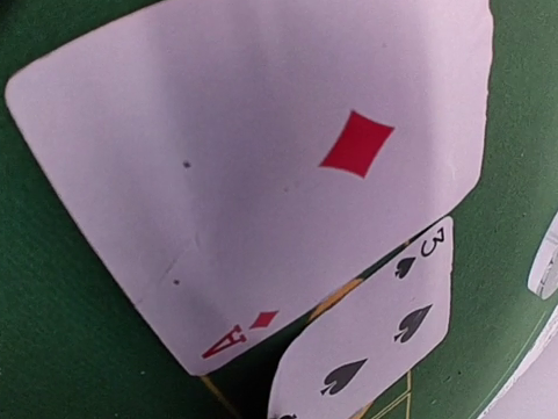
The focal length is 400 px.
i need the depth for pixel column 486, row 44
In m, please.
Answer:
0.074 meters
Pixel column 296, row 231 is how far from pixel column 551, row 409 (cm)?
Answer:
47.1 centimeters
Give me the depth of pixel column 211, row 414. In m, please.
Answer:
0.079 meters
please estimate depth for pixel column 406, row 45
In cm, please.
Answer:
6.2 centimeters
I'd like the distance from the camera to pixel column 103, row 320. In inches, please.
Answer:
2.2 inches
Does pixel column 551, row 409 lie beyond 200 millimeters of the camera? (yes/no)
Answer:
Yes
